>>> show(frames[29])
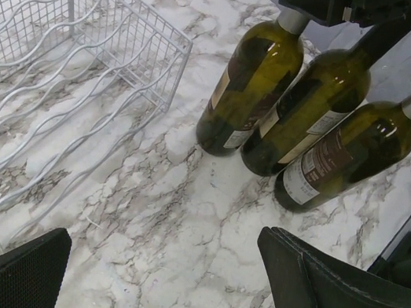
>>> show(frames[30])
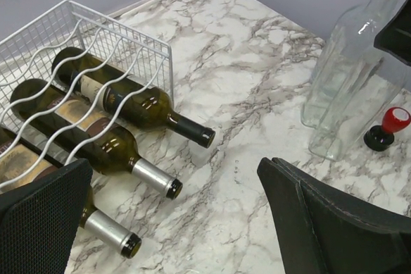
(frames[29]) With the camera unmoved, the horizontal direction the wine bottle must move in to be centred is left.
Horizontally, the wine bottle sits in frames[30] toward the left.
